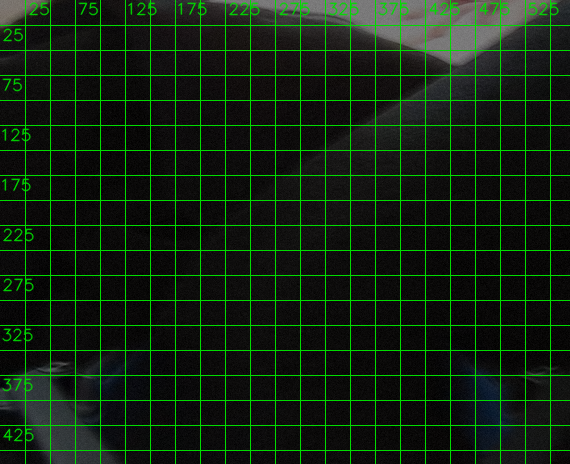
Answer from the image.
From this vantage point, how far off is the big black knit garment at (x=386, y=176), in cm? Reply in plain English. Approximately 12.8cm.
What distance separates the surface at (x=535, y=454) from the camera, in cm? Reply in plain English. Roughly 7.4cm from the viewpoint.
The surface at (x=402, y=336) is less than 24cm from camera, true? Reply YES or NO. YES
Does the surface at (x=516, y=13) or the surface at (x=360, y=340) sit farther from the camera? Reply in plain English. Probably the surface at (x=516, y=13).
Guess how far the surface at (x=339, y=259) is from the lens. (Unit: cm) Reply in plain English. Maybe 12.6cm.
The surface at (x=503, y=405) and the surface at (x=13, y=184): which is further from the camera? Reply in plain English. The surface at (x=13, y=184) is deeper.
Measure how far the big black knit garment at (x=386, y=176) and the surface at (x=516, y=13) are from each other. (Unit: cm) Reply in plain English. Around 25.6cm, point to point.
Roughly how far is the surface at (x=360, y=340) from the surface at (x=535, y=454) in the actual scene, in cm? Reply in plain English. Looks like 5.6cm.
